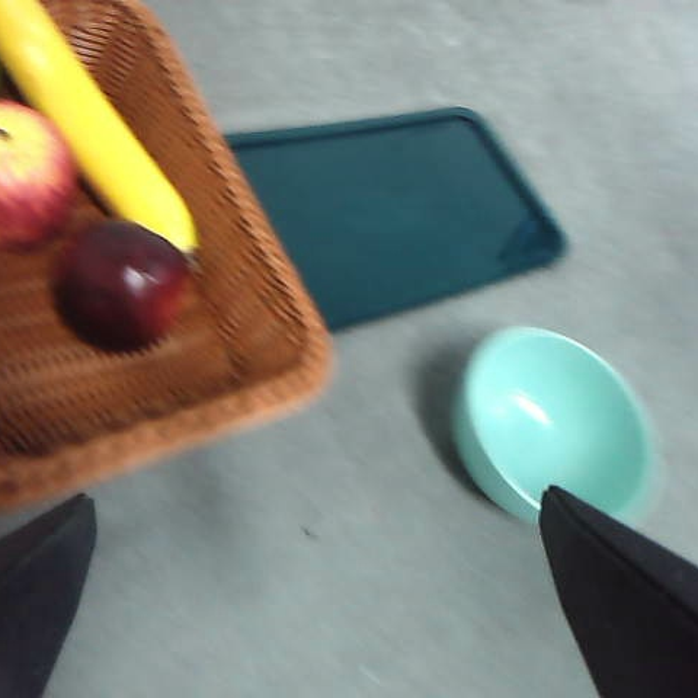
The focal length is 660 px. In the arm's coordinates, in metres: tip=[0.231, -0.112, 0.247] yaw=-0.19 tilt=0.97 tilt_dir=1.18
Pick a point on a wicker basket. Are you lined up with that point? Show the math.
Wicker basket: pixel (277, 381)
Where the gripper would land if lowered vertically: (185, 678)
Gap right in the image ≈ 0.023 m
Gap up in the image ≈ 0.124 m
Image right, in the arm's axes = (cos(yaw), sin(yaw)) = (cos(-0.19), sin(-0.19)) = (0.982, -0.189)
Image up, in the arm's axes = (-sin(yaw), cos(yaw)) = (0.189, 0.982)
Move = gap right * image right + gap up * image up = 0.023 * (0.982, -0.189) + 0.124 * (0.189, 0.982) = (0.046, 0.117) m
Goal = tip + move = (0.231, -0.112) + (0.046, 0.117) = (0.277, 0.005) m
Distance to move = sqrt(0.046^2 + 0.117^2) = 0.126 m
Lined up (within 0.02 m)? 0.126 >= 0.02, so no
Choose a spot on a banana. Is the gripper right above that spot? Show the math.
Banana: pixel (85, 119)
Where the gripper would land if lowered vertically: (185, 678)
Gap right in the image ≈ -0.092 m
Gap up in the image ≈ 0.263 m
Image right, in the arm's axes = (cos(yaw), sin(yaw)) = (cos(-0.19), sin(-0.19)) = (0.982, -0.189)
Image up, in the arm's axes = (-sin(yaw), cos(yaw)) = (0.189, 0.982)
Move = gap right * image right + gap up * image up = -0.092 * (0.982, -0.189) + 0.263 * (0.189, 0.982) = (-0.041, 0.276) m
Goal = tip + move = (0.231, -0.112) + (-0.041, 0.276) = (0.190, 0.164) m
Distance to move = sqrt((-0.041)^2 + 0.276^2) = 0.279 m
Lined up (within 0.02 m)? 0.279 >= 0.02, so no
